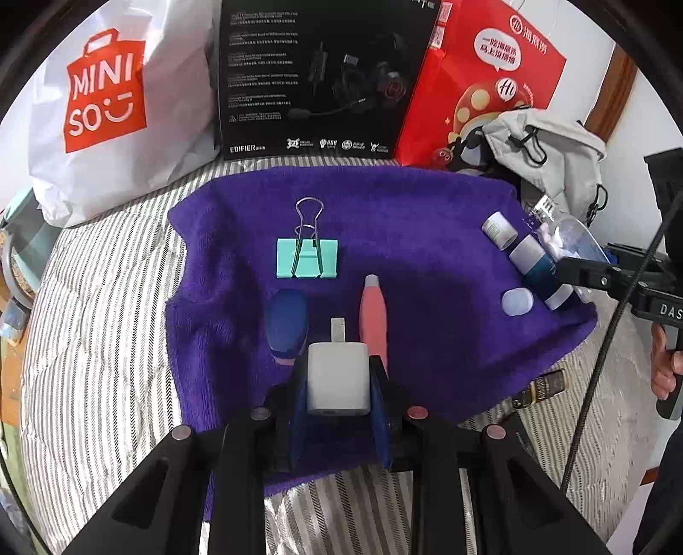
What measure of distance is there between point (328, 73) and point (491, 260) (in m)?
0.249

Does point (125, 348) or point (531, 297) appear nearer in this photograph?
point (125, 348)

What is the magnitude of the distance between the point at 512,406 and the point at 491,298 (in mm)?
94

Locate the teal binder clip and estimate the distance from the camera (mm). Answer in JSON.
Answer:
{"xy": [307, 258], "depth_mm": 175}

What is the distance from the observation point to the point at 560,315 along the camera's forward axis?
0.655ft

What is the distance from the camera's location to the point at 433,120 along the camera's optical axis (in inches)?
9.49

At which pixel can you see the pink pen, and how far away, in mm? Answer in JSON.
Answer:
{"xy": [375, 318], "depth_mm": 160}

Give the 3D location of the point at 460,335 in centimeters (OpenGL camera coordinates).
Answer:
(9.0, -2.9, -17.6)

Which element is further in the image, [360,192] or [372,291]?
[360,192]

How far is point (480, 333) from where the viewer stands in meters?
0.180

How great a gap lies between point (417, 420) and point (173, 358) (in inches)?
4.37

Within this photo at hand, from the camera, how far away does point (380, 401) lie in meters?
0.087

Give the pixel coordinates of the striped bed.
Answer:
[106, 324]

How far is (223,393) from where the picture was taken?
10.9 cm

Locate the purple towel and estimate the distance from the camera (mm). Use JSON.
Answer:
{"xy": [427, 238], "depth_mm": 224}

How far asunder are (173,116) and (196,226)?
12.2 centimetres

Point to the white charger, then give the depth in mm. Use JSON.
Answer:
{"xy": [337, 378], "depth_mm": 100}

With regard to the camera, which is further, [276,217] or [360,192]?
[360,192]

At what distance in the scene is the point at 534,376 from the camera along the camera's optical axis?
159 mm

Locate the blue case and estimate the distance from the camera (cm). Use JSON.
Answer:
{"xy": [287, 327], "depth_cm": 12.5}

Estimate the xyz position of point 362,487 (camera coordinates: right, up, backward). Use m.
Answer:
(0.014, -0.109, -0.120)

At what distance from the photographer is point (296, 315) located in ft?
0.424

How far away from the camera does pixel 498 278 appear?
0.702 feet
